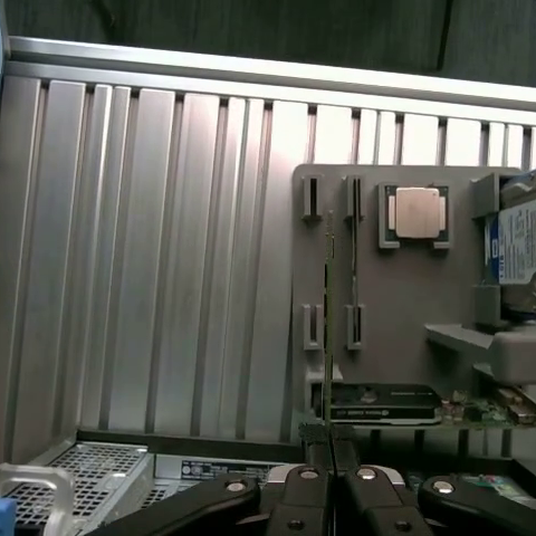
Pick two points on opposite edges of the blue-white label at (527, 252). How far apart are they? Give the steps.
True size ≈ 5.8 cm
Edge pixels: (527, 202), (527, 283)
Size in pixels = 283 − 202 = 81 px
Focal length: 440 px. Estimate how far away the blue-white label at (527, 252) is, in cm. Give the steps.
Distance from the camera = focal length × true size ÷ size in pixels = 440 × 5.8 ÷ 81 = 31.5 cm
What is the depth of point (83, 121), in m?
0.39
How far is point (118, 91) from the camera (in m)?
0.39
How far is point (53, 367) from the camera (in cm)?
37.8
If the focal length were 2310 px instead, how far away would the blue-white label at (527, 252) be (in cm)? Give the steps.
Distance from the camera = focal length × true size ÷ size in pixels = 2310 × 5.8 ÷ 81 = 165.4 cm
